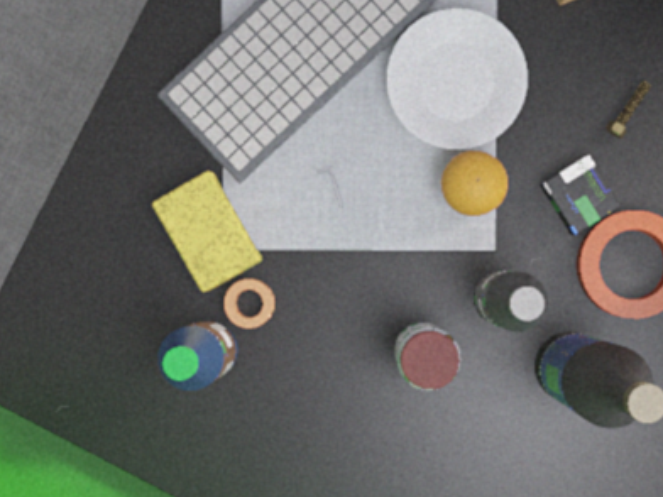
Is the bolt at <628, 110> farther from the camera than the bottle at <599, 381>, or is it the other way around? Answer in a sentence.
My answer is the bolt.
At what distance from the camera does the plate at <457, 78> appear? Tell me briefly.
About 1.067 m from the camera.
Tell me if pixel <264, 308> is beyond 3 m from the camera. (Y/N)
N.
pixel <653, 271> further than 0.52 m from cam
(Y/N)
Y.
